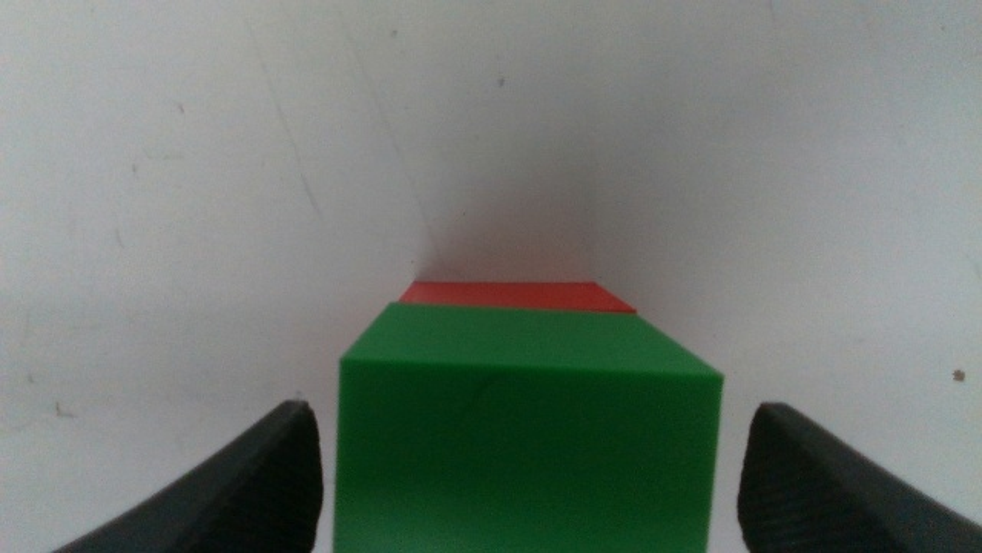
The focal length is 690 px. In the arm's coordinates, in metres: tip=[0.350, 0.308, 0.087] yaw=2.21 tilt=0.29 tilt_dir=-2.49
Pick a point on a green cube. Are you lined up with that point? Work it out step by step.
Green cube: pixel (527, 438)
Where the gripper would land: (529, 460)
Offset right in the image ≈ -0.001 m
Offset up in the image ≈ 0.010 m
Image right, in the arm's axes = (cos(yaw), sin(yaw)) = (cos(2.21), sin(2.21)) = (-0.597, 0.803)
Image up, in the arm's axes = (-sin(yaw), cos(yaw)) = (-0.803, -0.597)
Move = offset right × image right + offset up × image up = -0.001 × (-0.597, 0.803) + 0.010 × (-0.803, -0.597) = (-0.007, -0.007) m
Goal = tip + move = (0.350, 0.308) + (-0.007, -0.007) = (0.343, 0.301) m
Distance to move = √((-0.007)² + (-0.007)²) = 0.010 m
Lined up (within 0.02 m)? 0.010 < 0.02, so yes
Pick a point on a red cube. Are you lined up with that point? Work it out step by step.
Red cube: pixel (519, 295)
Where the gripper would land: (529, 460)
Offset right in the image ≈ -0.001 m
Offset up in the image ≈ 0.024 m
Image right, in the arm's axes = (cos(yaw), sin(yaw)) = (cos(2.21), sin(2.21)) = (-0.597, 0.803)
Image up, in the arm's axes = (-sin(yaw), cos(yaw)) = (-0.803, -0.597)
Move = offset right × image right + offset up × image up = -0.001 × (-0.597, 0.803) + 0.024 × (-0.803, -0.597) = (-0.019, -0.015) m
Goal = tip + move = (0.350, 0.308) + (-0.019, -0.015) = (0.331, 0.293) m
Distance to move = √((-0.019)² + (-0.015)²) = 0.024 m
Lined up (within 0.02 m)? 0.024 ≥ 0.02, so no
